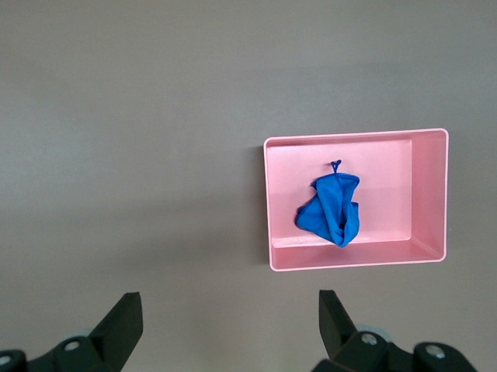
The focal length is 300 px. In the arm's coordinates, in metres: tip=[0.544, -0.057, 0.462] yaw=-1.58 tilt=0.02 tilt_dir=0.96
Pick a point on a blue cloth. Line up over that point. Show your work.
Blue cloth: pixel (330, 215)
Where the gripper would land: (247, 192)
Error right in the image ≈ 0.157 m
Error up in the image ≈ -0.038 m
Image right, in the arm's axes = (cos(yaw), sin(yaw)) = (cos(-1.58), sin(-1.58)) = (-0.009, -1.000)
Image up, in the arm's axes = (-sin(yaw), cos(yaw)) = (1.000, -0.009)
Move = error right × image right + error up × image up = 0.157 × (-0.009, -1.000) + (-0.038) × (1.000, -0.009) = (-0.039, -0.157) m
New position = tip + move = (0.544, -0.057) + (-0.039, -0.157) = (0.505, -0.214) m
Length of the move = √((-0.039)² + (-0.157)²) = 0.162 m
Lined up before moving (within 0.02 m)? 0.162 ≥ 0.02, so no
